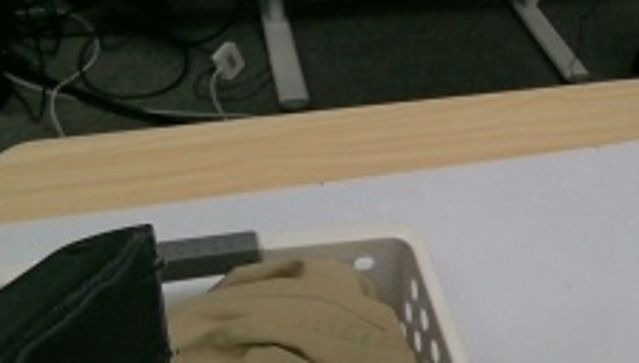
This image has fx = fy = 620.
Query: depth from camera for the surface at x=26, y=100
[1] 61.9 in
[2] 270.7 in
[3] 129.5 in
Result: 1
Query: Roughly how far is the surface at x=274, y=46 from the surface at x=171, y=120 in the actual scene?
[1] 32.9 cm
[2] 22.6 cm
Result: 1
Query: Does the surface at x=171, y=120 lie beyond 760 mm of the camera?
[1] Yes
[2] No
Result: 1
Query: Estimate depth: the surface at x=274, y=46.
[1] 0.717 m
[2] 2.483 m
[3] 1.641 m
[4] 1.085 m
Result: 3
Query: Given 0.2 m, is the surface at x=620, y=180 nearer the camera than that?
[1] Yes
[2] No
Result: 2
